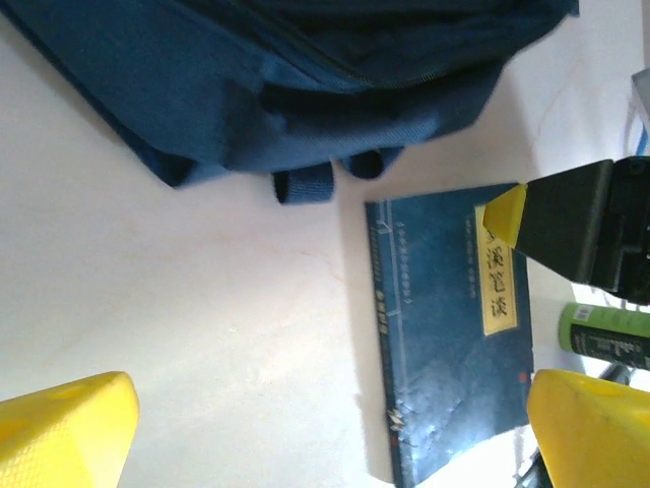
The image puts the point at (544, 233) at a depth of 19.9 cm.
The point at (569, 331) is farther from the camera than the point at (223, 340) by 18.8 cm.
Looking through the camera, the point at (241, 232) is about 18.9 cm away.
Going straight from the point at (412, 262) to the point at (241, 232) covers 11.1 cm.
In camera coordinates, the point at (201, 259) has a depth of 17.8 cm.
The Euclidean distance from the point at (304, 192) to the point at (569, 331) measures 32.3 cm.
In this image, the depth of the point at (304, 192) is roughly 18.7 cm.
The range from the camera to the point at (412, 262) is 24.6 cm.
